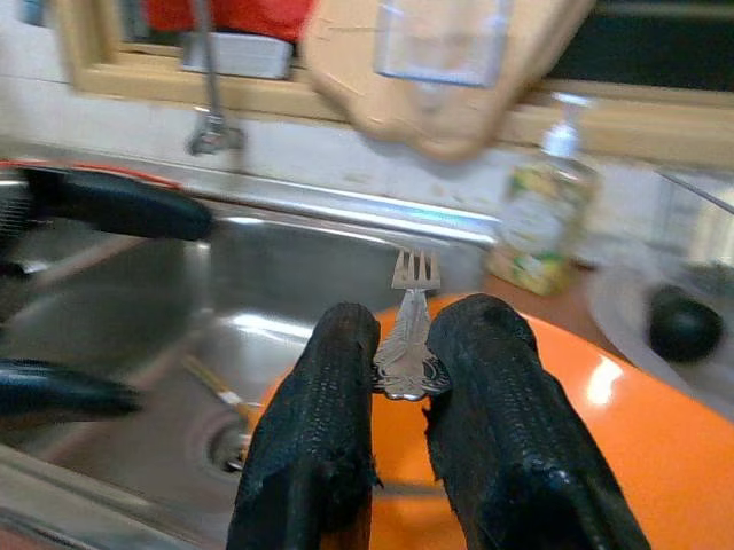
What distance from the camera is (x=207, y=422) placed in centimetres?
47.2

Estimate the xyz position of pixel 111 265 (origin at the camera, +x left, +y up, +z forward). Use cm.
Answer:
(26.0, 0.6, 46.9)

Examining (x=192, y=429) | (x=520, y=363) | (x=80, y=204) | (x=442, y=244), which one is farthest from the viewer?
(x=442, y=244)

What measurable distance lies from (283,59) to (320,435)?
2.076ft

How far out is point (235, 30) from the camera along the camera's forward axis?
622 millimetres

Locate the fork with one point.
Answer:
[410,309]

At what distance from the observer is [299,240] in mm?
553

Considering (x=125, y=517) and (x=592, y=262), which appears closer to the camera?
(x=125, y=517)

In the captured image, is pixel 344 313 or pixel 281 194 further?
pixel 281 194

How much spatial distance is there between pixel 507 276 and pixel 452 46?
241mm

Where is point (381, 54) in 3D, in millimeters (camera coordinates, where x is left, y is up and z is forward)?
(-15, 227, 482)

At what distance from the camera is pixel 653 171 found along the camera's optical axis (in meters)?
0.483

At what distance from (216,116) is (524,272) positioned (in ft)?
1.364

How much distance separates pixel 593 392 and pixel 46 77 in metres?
0.839

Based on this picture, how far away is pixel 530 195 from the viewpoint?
1.367ft

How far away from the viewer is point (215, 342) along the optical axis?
56.8 centimetres

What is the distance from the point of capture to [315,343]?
82mm

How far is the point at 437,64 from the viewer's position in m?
0.475
